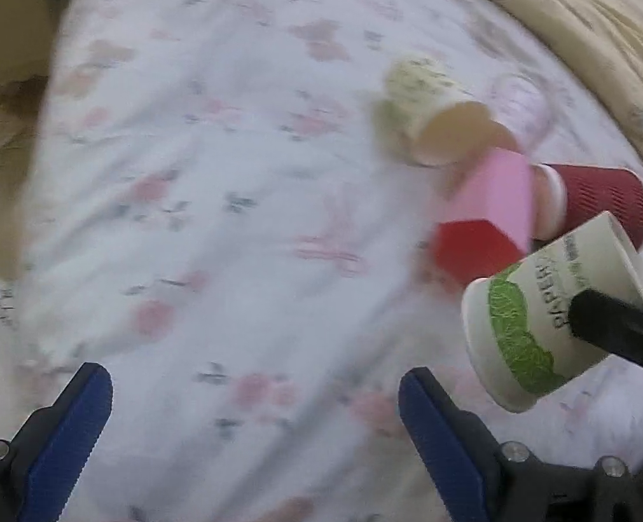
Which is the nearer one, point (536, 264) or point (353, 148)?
point (536, 264)

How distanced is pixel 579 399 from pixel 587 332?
6.67 inches

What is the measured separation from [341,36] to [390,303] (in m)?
0.256

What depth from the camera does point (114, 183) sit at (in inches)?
7.96

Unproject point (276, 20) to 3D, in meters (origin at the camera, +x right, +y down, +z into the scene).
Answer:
(-0.034, -0.226, 0.316)

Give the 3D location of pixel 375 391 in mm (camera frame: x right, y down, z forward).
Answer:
(32, 73, 214)

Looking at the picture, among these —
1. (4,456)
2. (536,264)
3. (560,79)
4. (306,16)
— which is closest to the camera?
(4,456)

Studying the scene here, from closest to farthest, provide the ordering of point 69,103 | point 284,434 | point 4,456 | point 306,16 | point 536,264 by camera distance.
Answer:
point 4,456
point 536,264
point 284,434
point 69,103
point 306,16

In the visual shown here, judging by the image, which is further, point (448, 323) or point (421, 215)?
point (421, 215)

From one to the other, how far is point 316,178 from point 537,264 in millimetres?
155

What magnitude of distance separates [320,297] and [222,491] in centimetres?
11.9

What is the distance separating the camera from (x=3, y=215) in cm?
62.5

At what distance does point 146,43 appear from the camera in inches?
9.85

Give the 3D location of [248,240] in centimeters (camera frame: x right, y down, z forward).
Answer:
(-4.2, -1.2, 22.3)

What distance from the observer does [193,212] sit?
0.711 feet

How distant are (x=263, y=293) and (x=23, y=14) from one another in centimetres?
75.4

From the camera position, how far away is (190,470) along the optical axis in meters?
0.158

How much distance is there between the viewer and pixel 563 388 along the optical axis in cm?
24.7

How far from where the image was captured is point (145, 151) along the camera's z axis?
219 millimetres

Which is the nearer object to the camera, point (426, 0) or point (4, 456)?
point (4, 456)

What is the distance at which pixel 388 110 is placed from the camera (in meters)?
0.305

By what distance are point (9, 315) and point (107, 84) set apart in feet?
1.355

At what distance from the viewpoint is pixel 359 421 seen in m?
0.202
